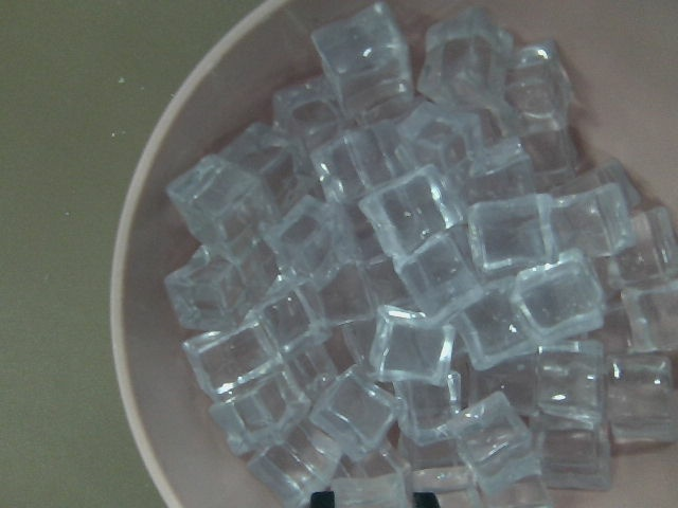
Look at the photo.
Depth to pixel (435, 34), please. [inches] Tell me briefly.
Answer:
Looks like 6.0 inches.
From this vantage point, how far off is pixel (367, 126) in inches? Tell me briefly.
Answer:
About 6.2 inches from the camera.
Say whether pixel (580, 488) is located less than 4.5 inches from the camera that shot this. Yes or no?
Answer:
No.
